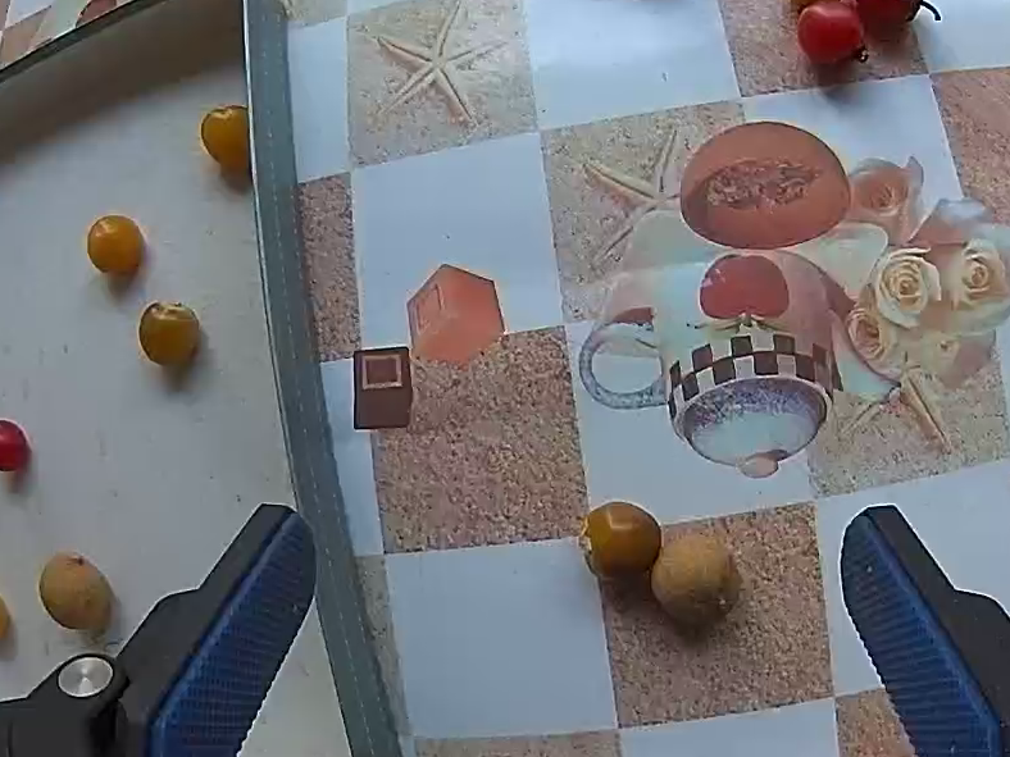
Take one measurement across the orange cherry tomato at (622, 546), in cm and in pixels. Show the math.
True size ≈ 2.3 cm
Opposite edges: (622, 502), (622, 582)
Size in pixels = 582 - 502 = 80 px
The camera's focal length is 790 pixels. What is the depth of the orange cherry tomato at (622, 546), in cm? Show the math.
Distance from the camera = focal length * true size / size in pixels = 790 * 2.3 / 80 = 22.7 cm
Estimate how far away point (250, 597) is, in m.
0.090
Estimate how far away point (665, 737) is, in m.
0.214
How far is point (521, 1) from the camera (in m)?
0.265
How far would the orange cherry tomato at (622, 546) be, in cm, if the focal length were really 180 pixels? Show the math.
Distance from the camera = focal length * true size / size in pixels = 180 * 2.3 / 80 = 5.2 cm
